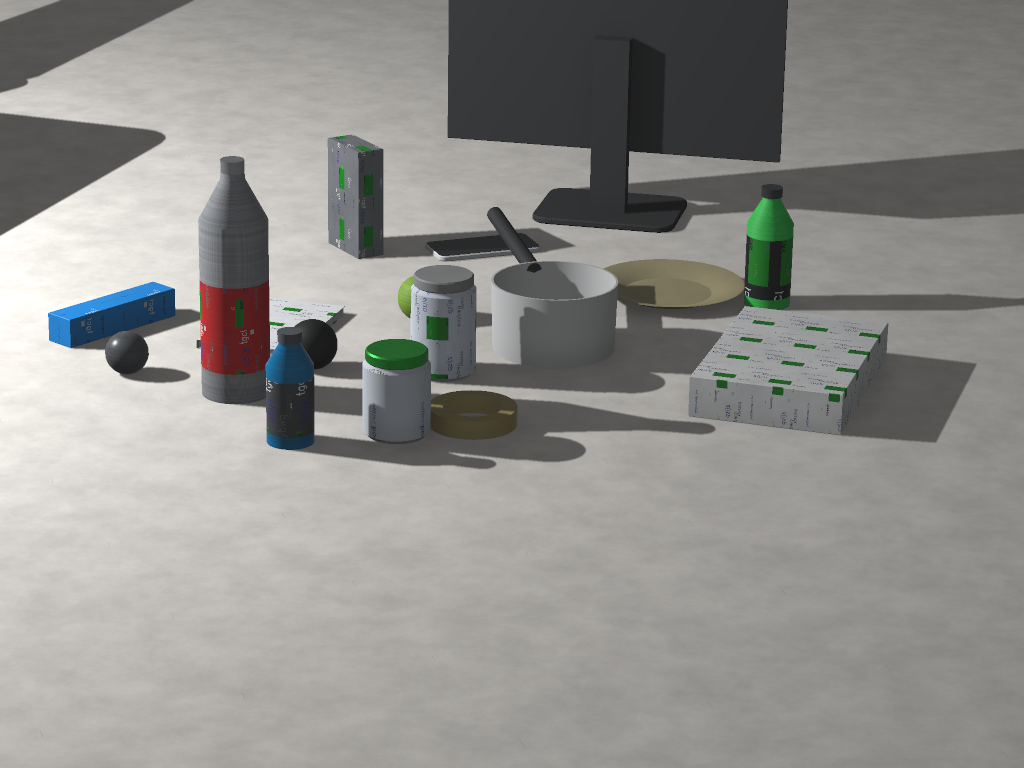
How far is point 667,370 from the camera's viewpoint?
3.945 metres

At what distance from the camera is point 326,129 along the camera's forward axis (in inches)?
198.60

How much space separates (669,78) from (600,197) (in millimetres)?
213

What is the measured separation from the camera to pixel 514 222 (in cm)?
455.9

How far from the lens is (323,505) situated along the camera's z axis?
3.490 meters

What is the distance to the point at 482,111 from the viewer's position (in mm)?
4600

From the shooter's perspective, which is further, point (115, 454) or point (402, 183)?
point (402, 183)

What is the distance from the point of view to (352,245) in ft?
14.379

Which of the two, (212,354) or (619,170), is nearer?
(212,354)

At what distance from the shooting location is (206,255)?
12.291 feet

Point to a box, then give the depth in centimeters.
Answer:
[111,314], 403.0 centimeters

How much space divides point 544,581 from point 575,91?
4.683 ft

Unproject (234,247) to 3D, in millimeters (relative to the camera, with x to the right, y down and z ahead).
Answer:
(-347, -171, 3729)

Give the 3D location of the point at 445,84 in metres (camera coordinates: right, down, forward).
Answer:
(-0.119, -0.536, 5.341)

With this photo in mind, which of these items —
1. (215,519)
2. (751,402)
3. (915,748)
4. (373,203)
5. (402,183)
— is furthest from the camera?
(402,183)

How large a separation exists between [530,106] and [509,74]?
59mm

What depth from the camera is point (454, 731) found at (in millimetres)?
2949

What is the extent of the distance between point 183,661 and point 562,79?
1699 millimetres
